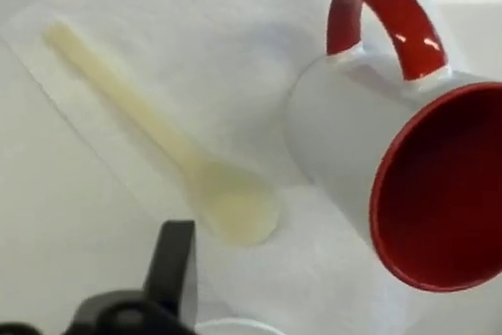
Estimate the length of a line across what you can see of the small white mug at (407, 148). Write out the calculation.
Real size ≈ 7.3 cm
Endpoints: (348, 219), (469, 74)
Size in the image = √((469 − 348)² + (219 − 74)²) = 189 px
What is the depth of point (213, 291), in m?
0.379
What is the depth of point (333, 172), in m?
0.305
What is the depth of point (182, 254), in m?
0.139
